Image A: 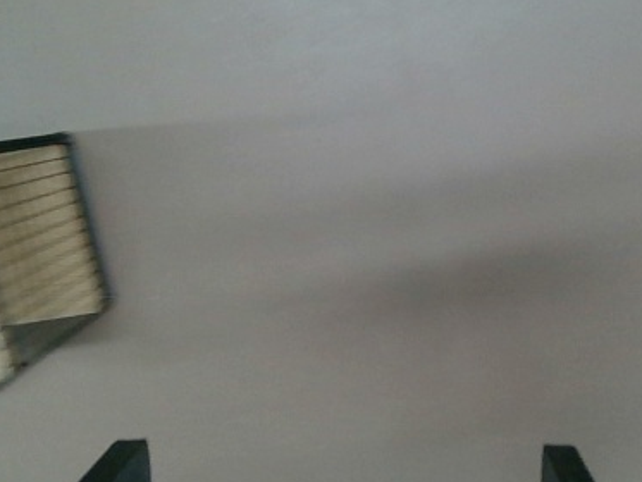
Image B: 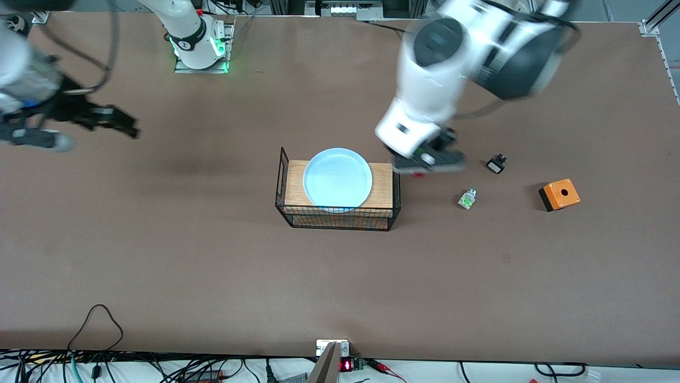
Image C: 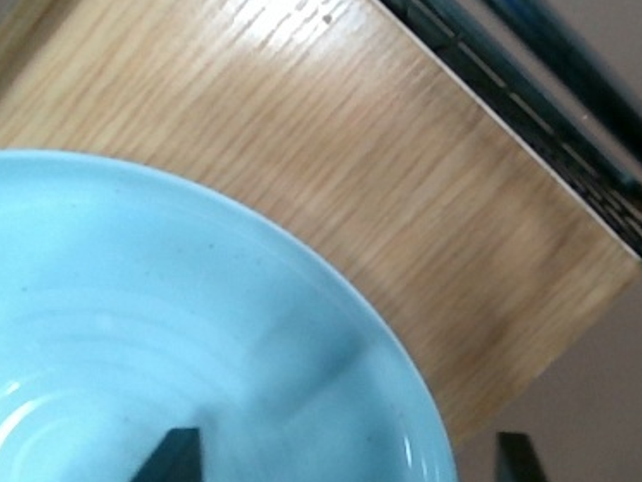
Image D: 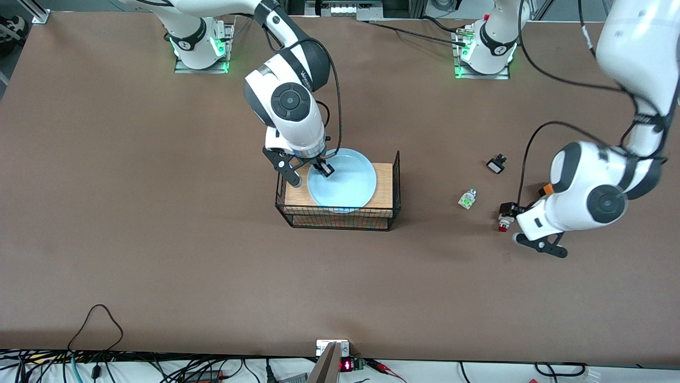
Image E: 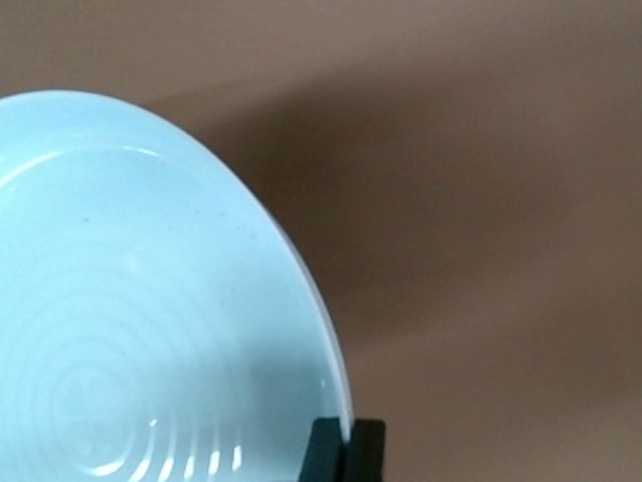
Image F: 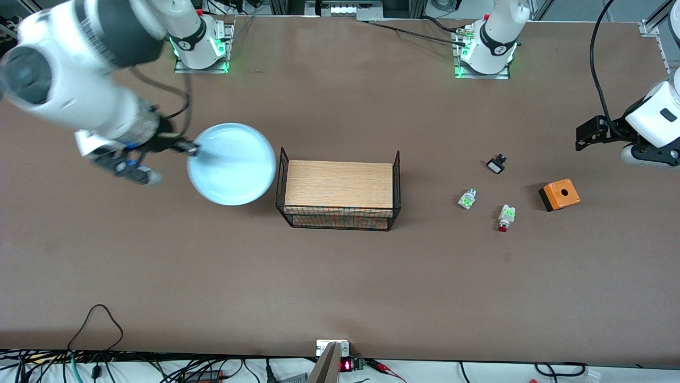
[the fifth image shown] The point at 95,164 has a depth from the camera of 20.1 cm.
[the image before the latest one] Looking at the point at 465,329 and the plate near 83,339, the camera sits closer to the plate near 83,339.
